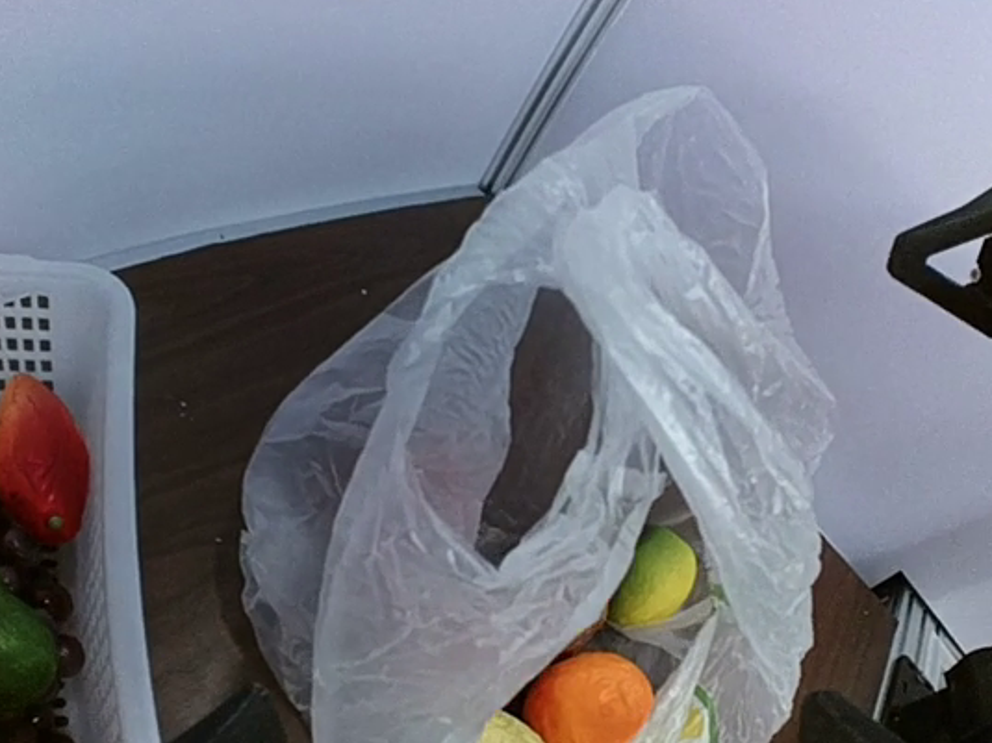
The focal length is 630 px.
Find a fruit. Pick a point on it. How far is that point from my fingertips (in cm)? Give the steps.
Where the fingertips would meet: pixel (539, 733), depth ≈ 9.3 cm
Fruit: pixel (659, 580), depth ≈ 38.9 cm
Ahead = object depth − fingertip depth = 38.9 − 9.3 = 29.6 cm
Right of the fingertips ≈ 8.1 cm
Down from the fingertips ≈ 5.8 cm
Distance = √(ahead² + right² + down²) = √(29.6² + 8.1² + 5.8²) = 31.2 cm
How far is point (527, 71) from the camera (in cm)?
64.0
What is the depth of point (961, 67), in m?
0.431
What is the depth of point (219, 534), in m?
0.330
